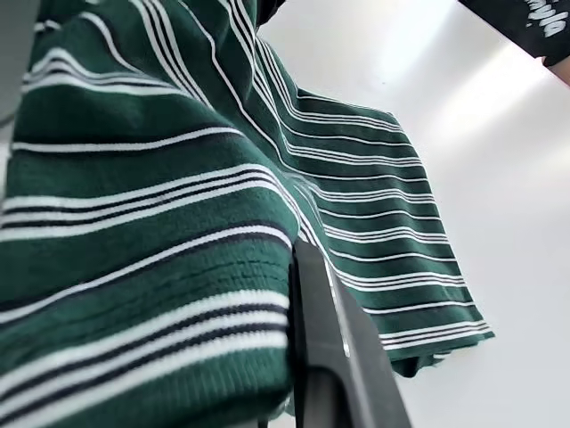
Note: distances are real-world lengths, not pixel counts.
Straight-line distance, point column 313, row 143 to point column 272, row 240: 6.5 inches.
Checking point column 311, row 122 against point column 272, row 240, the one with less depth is point column 272, row 240.
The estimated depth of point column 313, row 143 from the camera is 8.8 inches.
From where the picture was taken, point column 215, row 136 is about 3.7 inches away.
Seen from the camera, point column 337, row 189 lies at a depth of 8.3 inches.
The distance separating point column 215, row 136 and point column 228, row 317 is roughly 2.4 inches.
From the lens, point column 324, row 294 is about 2.6 inches away.
